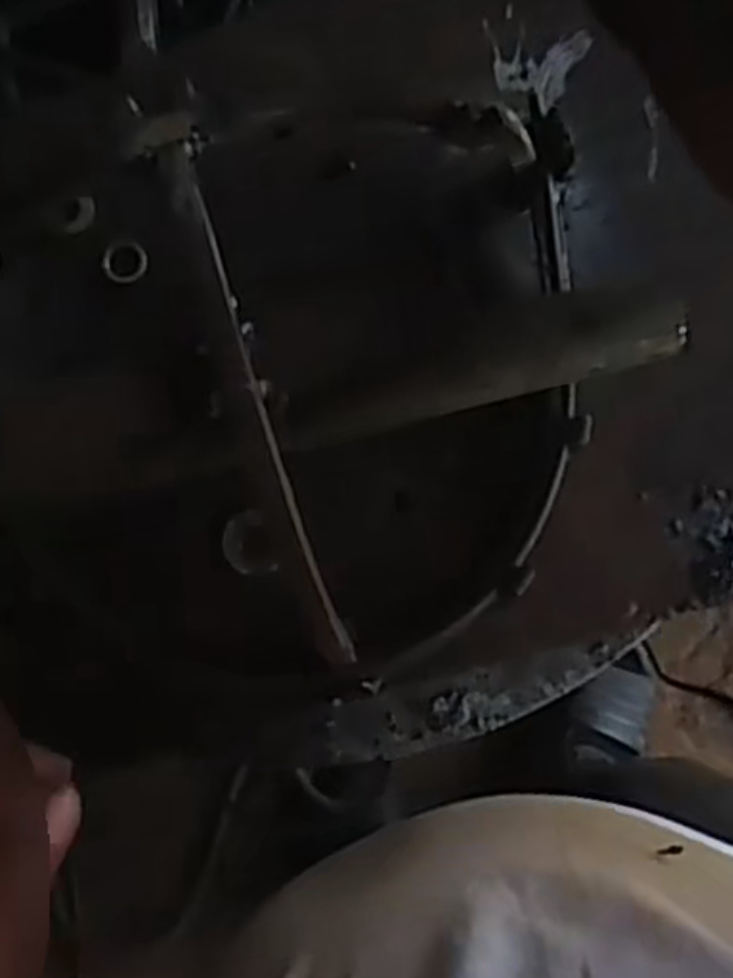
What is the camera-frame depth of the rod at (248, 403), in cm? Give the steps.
Edges: (162, 146), (330, 662)
True span parallel to the image plane ≈ 17.0 cm
Span in pixels = √((330 - 162)² + (662 - 146)²) = 543 px
Focal length ≈ 1080 px
Distance from the camera = focal length · true span / span in pixels = 1080 · 17.0 / 543 = 33.8 cm
